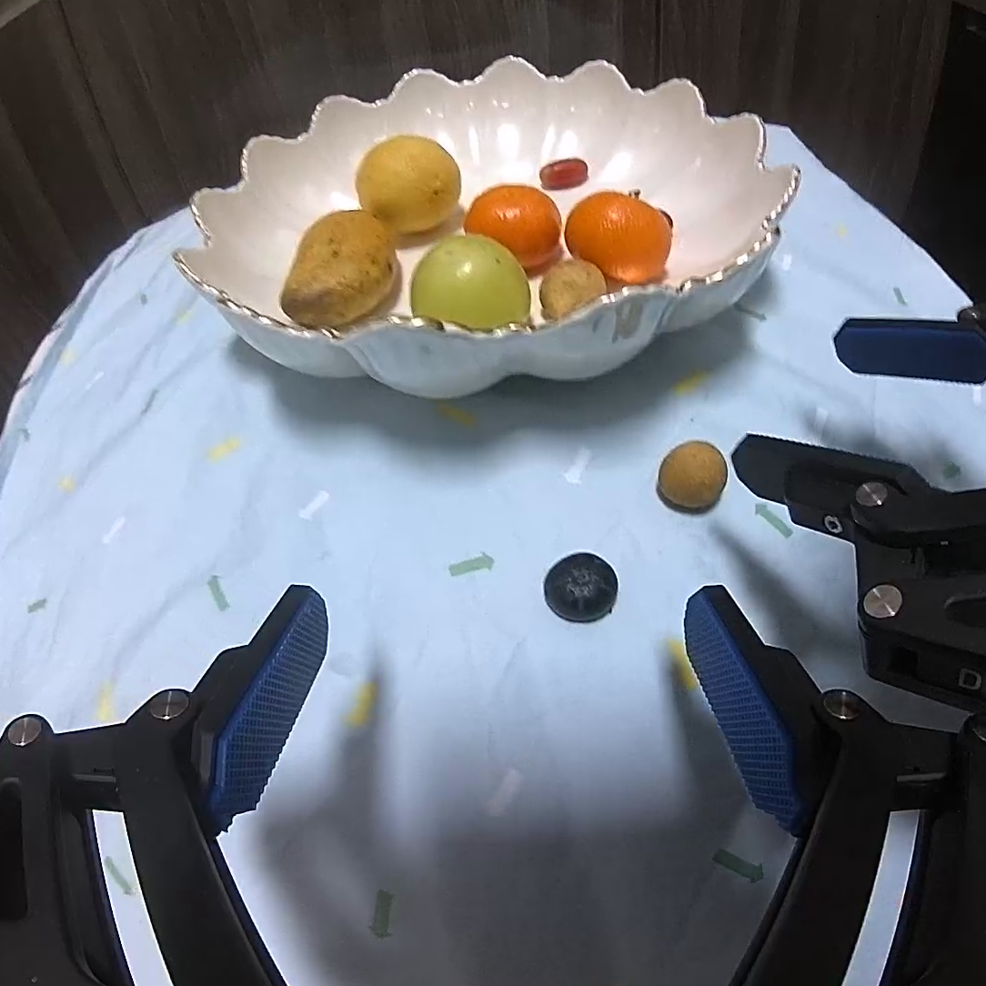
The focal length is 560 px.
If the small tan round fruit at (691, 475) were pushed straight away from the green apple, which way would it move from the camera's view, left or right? Right
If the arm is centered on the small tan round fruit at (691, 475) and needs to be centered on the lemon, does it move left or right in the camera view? Left
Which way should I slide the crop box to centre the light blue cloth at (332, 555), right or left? Left
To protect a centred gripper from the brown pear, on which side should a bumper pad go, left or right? Left
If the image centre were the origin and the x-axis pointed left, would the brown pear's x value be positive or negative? Positive
